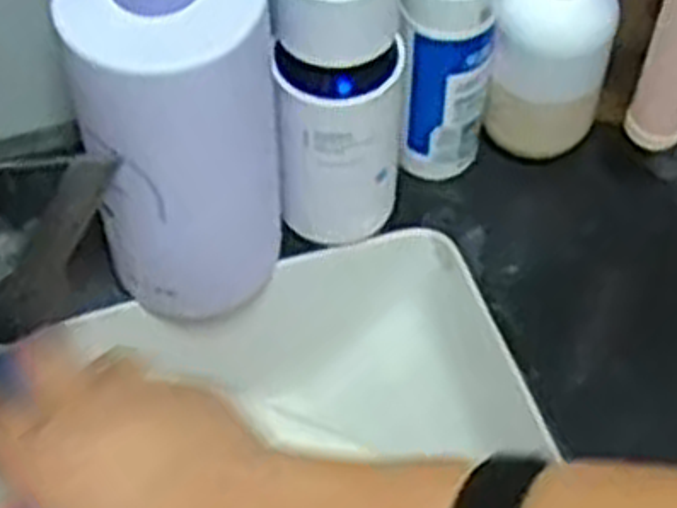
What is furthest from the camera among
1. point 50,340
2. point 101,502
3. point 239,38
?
point 50,340

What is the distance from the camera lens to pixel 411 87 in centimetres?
60.1

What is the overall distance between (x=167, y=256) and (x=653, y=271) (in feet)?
0.82

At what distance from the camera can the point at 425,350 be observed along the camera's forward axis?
0.64 m

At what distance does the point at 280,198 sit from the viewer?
593mm

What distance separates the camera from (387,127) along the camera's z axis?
0.57 meters

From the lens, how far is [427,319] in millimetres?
643

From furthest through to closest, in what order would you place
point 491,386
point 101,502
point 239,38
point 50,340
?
point 491,386, point 50,340, point 239,38, point 101,502

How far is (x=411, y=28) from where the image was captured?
1.844 ft

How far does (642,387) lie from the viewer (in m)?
0.68

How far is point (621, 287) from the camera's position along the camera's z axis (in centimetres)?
66.4

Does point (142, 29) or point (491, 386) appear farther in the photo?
point (491, 386)

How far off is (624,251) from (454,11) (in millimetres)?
174

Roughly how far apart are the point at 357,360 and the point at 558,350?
0.381 ft

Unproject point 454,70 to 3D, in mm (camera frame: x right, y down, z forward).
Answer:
(52, -83, 577)

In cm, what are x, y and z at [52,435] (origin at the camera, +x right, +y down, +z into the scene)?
(-10.1, 6.4, 45.2)

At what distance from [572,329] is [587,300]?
0.02m

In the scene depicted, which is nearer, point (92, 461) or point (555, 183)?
point (92, 461)

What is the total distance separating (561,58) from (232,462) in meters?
0.27

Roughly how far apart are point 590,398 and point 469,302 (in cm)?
11.2

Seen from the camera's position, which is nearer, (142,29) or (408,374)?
(142,29)

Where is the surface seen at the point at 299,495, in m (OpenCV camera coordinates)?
(-0.013, 0.077, 0.413)

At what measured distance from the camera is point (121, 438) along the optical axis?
0.44m
